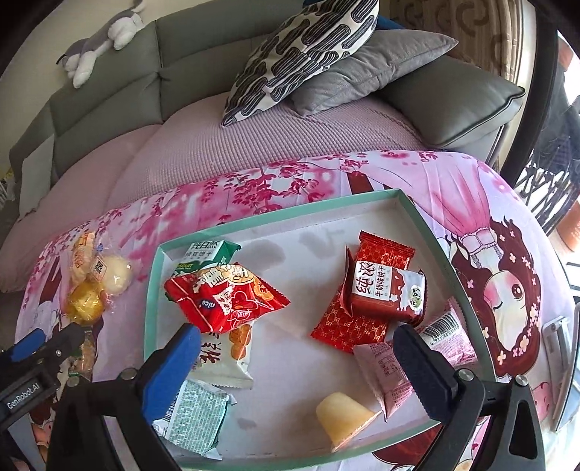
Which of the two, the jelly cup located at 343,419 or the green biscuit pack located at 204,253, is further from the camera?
the green biscuit pack
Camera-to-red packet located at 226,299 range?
6 inches
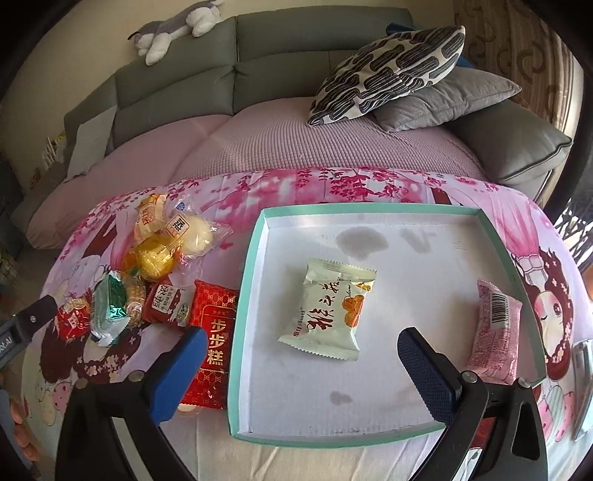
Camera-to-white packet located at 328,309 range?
7 inches
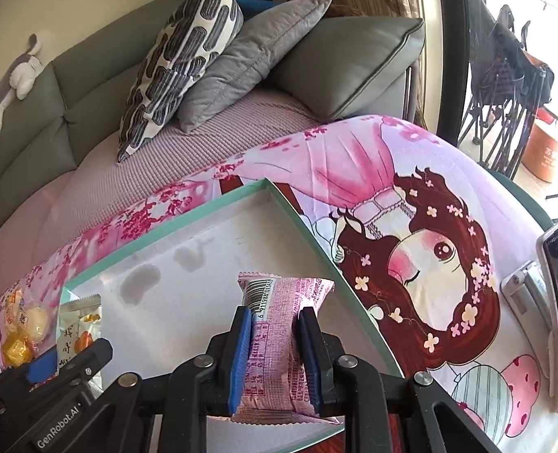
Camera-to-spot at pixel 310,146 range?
13 inches
